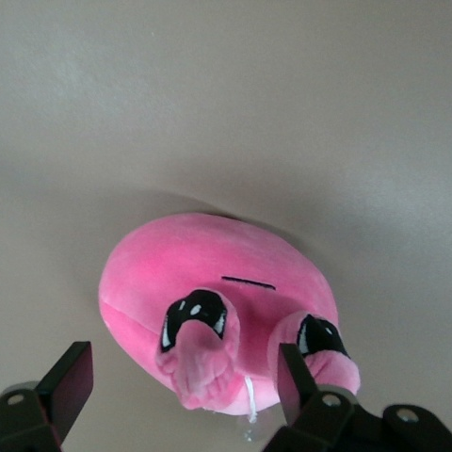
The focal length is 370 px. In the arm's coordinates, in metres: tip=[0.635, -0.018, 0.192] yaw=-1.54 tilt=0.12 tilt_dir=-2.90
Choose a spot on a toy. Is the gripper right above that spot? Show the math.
Toy: pixel (205, 292)
Spot straight below the gripper: (185, 355)
Error right in the image ≈ 0.011 m
Error up in the image ≈ 0.019 m
Image right, in the arm's axes = (cos(yaw), sin(yaw)) = (cos(-1.54), sin(-1.54)) = (0.031, -1.000)
Image up, in the arm's axes = (-sin(yaw), cos(yaw)) = (1.000, 0.031)
Move = error right × image right + error up × image up = 0.011 × (0.031, -1.000) + 0.019 × (1.000, 0.031) = (0.019, -0.010) m
New position = tip + move = (0.635, -0.018) + (0.019, -0.010) = (0.654, -0.028) m
Distance to move = √(0.019² + (-0.010)²) = 0.021 m
Lined up (within 0.02 m)? 0.021 ≥ 0.02, so no
